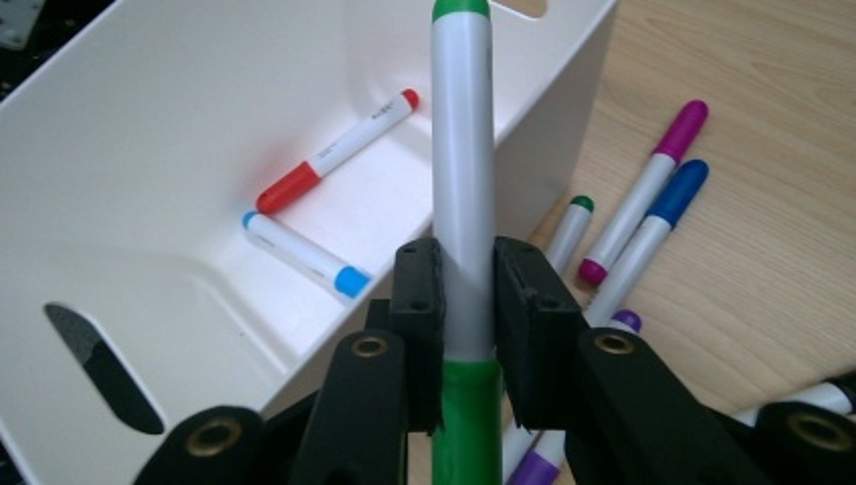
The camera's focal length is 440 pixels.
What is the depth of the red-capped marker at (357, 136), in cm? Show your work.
Actual size ≈ 13.3 cm
Endpoints: (258, 211), (415, 93)
Apparent size = sqrt((415 - 258)^2 + (211 - 93)^2) = 196 px
Depth = focal length * actual size / apparent size = 440 * 13.3 / 196 = 29.9 cm
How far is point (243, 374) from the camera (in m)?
0.25
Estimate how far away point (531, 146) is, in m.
0.16
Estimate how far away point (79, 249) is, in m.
0.22
